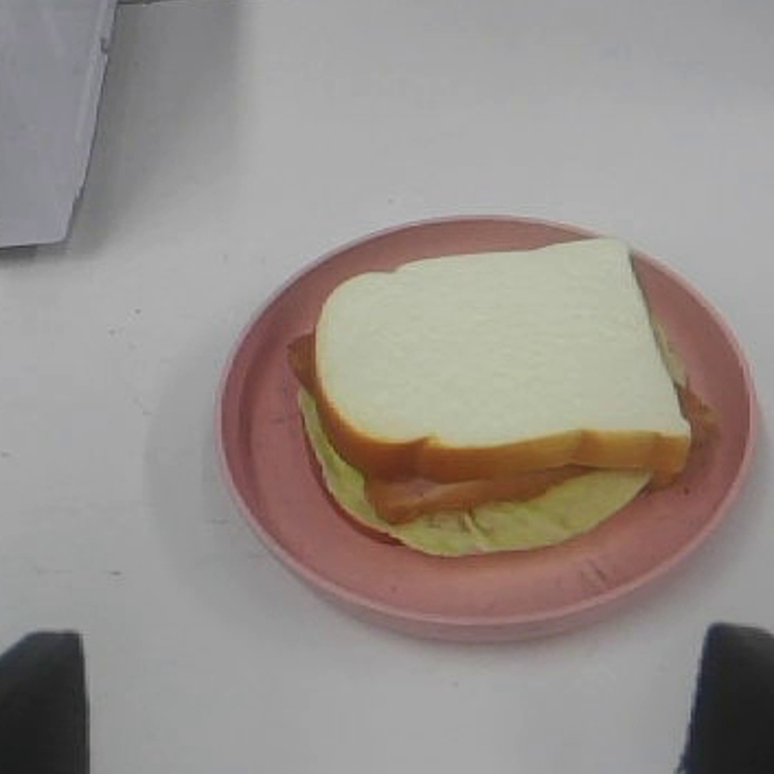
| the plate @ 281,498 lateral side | Left. |
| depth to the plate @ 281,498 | 42.6 centimetres. |
